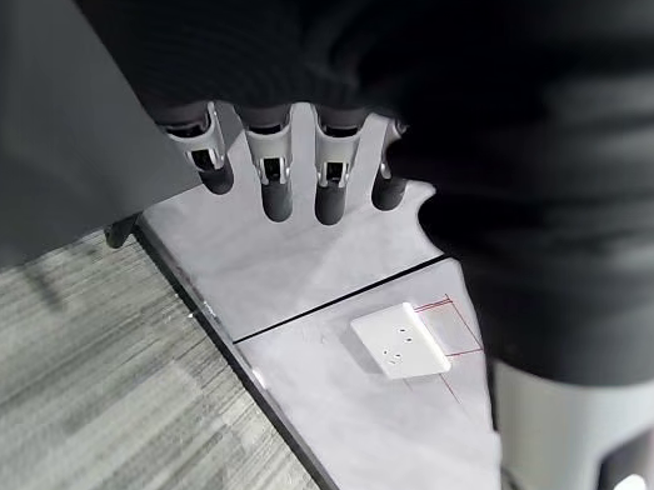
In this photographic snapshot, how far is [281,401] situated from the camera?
0.68 meters

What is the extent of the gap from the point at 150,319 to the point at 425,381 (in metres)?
0.47

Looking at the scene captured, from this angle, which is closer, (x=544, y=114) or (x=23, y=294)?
(x=544, y=114)

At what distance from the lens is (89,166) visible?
0.16 metres

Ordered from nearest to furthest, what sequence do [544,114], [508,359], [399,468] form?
[544,114] < [508,359] < [399,468]

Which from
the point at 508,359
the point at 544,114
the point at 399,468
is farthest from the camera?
the point at 399,468

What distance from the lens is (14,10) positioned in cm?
9.5

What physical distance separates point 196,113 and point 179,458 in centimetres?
64.6

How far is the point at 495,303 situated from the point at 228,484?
703 millimetres

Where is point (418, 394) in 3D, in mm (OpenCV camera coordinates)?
(109, 179, 462)

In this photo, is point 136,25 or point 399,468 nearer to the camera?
point 136,25

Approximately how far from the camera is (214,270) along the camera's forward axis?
0.65 metres

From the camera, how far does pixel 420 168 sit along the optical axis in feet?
0.23

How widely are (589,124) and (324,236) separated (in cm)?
40.2

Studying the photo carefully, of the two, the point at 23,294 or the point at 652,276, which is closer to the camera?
the point at 652,276

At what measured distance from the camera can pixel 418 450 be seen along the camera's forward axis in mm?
502

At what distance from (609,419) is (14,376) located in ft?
2.16

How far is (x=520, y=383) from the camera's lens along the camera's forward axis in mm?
74

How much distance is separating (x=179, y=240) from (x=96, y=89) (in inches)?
22.59

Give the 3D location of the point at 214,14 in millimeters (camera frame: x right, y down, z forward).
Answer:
(-18, -37, 65)

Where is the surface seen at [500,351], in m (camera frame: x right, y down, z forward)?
(0.033, 0.021, 0.075)

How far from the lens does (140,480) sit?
1.789 ft

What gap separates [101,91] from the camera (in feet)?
0.46
